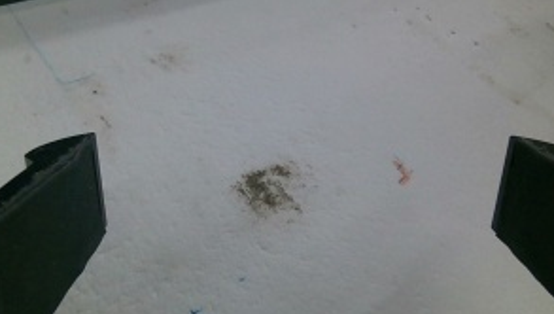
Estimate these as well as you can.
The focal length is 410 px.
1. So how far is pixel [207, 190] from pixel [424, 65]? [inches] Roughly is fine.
Around 5 in, point to point.
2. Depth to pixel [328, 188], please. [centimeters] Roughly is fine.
15 cm or so.
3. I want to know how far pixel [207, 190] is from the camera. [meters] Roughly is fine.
Approximately 0.14 m.
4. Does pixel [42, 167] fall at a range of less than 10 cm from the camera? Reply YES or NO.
YES
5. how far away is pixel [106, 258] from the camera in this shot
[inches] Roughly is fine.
Estimated at 5 in.
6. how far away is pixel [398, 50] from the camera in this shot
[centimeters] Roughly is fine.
Somewhere near 22 cm.
